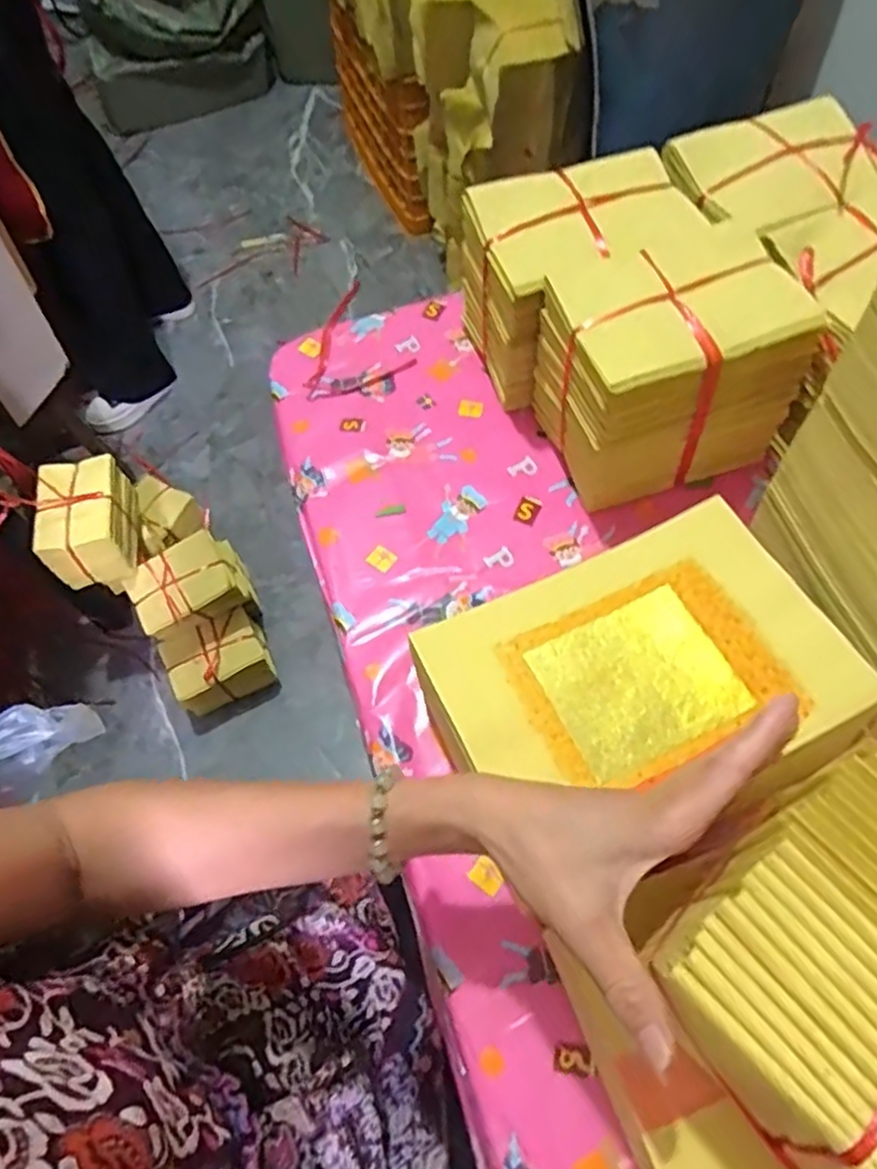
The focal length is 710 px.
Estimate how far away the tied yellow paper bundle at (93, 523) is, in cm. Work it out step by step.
Opposite edges: (86, 458), (86, 586)
Actual size ≈ 21.1 cm
Apparent size = 586 - 458 = 128 px
Depth = focal length · actual size / apparent size = 710 · 21.1 / 128 = 117.0 cm
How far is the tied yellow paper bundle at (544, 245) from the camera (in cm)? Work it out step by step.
Opposite edges: (657, 152), (471, 344)
Actual size ≈ 22.7 cm
Apparent size = √((657 - 471)² + (344 - 152)²) = 267 px
Depth = focal length · actual size / apparent size = 710 · 22.7 / 267 = 60.4 cm
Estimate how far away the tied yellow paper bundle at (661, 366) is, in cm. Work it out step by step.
Opposite edges: (533, 412), (824, 311)
Actual size ≈ 23.6 cm
Apparent size = √((824 - 533)² + (412 - 311)²) = 308 px
Depth = focal length · actual size / apparent size = 710 · 23.6 / 308 = 54.4 cm
